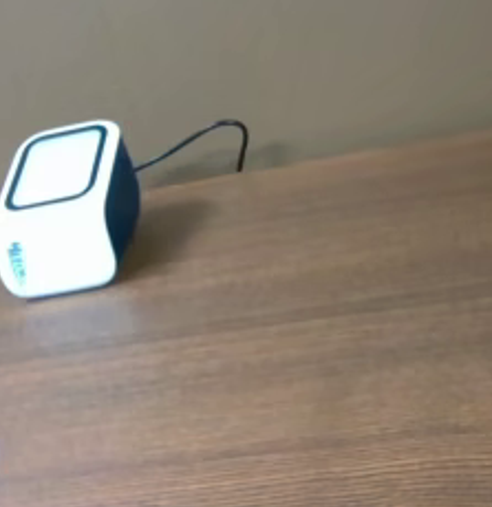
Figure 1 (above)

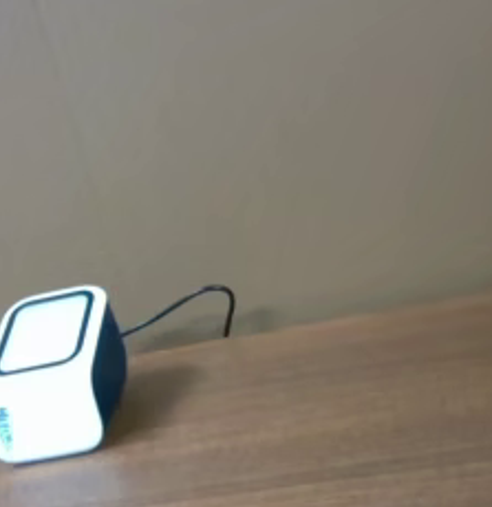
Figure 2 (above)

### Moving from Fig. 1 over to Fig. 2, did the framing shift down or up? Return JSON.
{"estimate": "up"}

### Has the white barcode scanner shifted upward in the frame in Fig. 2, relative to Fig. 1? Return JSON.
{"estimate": "no"}

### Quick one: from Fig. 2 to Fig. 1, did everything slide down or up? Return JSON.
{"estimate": "up"}

